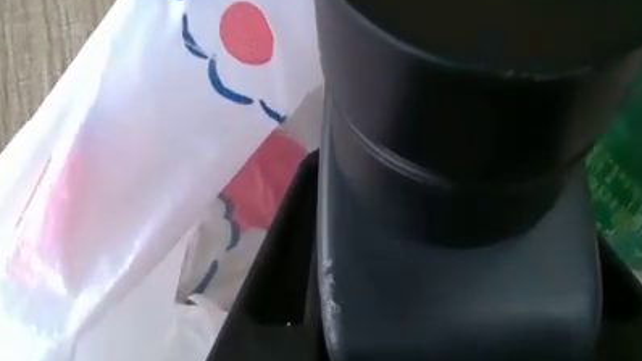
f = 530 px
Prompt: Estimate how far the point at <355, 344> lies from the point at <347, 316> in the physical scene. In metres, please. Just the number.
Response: 0.004

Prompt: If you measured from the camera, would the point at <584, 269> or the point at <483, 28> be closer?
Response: point at <483, 28>

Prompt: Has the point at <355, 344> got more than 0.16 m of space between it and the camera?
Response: Nope

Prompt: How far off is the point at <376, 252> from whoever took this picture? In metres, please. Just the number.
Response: 0.069

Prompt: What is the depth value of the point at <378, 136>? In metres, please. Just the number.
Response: 0.053

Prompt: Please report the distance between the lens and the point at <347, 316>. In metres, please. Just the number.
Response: 0.068

